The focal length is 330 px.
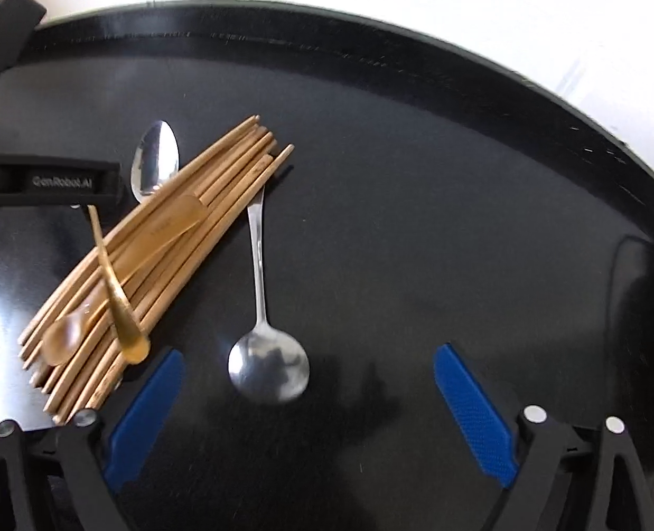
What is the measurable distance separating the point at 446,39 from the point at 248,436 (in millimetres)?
331

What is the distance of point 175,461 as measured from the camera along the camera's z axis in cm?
14.0

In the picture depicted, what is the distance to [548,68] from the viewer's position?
0.656 ft

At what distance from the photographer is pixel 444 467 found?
0.489 feet

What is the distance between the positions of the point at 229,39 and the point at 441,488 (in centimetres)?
41.3

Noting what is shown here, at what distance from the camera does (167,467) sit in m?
0.138

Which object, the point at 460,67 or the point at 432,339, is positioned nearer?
the point at 432,339

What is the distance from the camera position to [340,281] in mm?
184

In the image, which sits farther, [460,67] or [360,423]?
[460,67]

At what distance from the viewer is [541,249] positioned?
0.203 meters

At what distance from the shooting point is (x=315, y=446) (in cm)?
15.1

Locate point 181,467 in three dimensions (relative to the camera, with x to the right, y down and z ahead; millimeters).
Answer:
(-78, 111, 139)

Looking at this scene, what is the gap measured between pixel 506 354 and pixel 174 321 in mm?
199

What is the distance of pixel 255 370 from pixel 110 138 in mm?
223

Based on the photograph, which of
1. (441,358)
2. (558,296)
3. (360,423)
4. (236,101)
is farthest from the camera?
(236,101)

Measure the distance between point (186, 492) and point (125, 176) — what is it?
0.215m

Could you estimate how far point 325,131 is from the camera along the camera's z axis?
223mm

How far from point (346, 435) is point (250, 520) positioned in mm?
74

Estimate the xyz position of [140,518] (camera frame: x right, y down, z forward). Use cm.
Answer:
(-10.6, 14.9, 12.2)

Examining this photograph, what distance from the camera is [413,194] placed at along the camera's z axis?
20.9 cm

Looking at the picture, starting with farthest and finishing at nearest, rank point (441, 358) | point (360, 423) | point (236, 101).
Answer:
point (236, 101) > point (360, 423) > point (441, 358)

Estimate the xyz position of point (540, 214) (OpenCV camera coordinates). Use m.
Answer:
(0.169, -0.040, 0.214)

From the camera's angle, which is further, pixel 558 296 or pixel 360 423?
pixel 558 296
